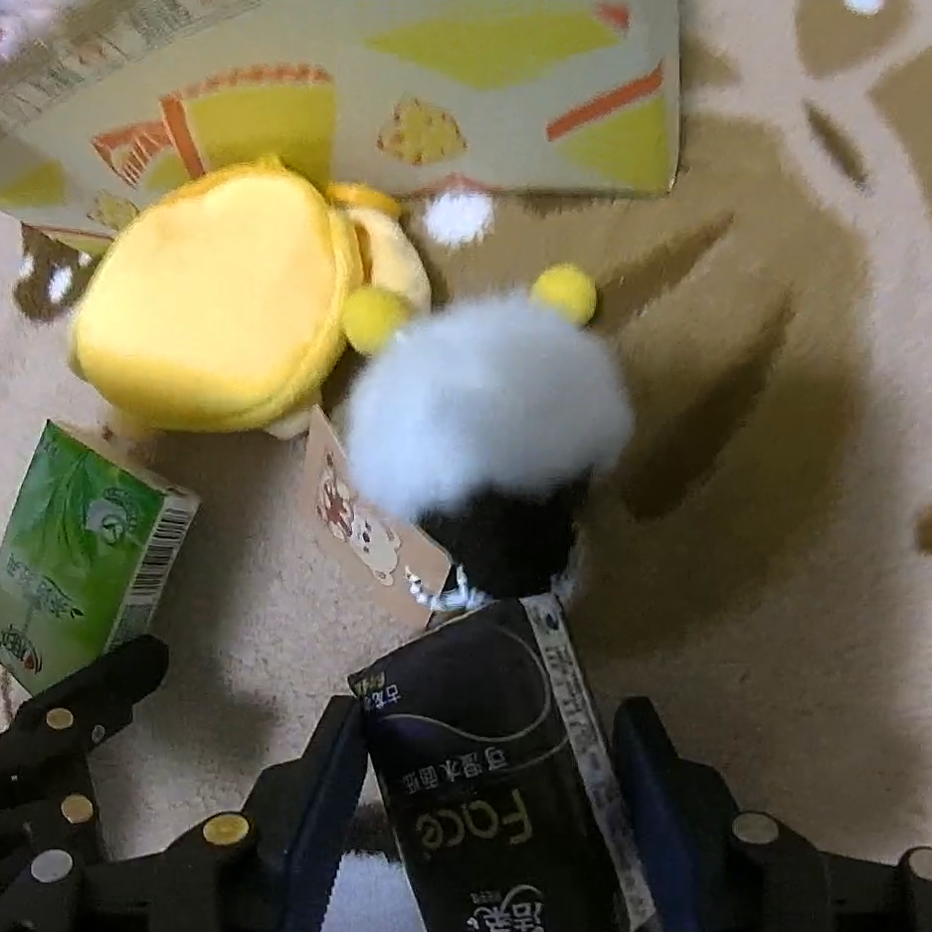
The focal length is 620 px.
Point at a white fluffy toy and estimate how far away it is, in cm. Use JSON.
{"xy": [493, 413], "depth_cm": 10.8}
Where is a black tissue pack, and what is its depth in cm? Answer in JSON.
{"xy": [503, 791], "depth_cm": 9.8}
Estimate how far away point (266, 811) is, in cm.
8.0
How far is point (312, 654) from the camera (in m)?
0.160
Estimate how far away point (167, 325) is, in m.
0.132
